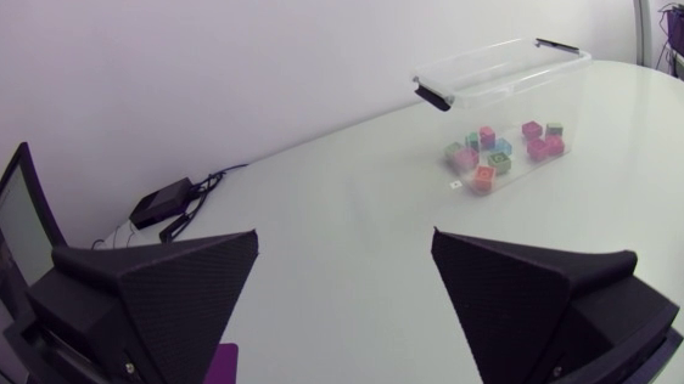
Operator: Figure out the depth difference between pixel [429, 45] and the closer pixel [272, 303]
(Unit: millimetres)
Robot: 271
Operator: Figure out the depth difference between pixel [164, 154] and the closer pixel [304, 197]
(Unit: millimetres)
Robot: 194
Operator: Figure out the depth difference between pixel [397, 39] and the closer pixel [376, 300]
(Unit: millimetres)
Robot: 305
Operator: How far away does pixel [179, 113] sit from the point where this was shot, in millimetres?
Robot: 683
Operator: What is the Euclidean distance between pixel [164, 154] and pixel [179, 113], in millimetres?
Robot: 162
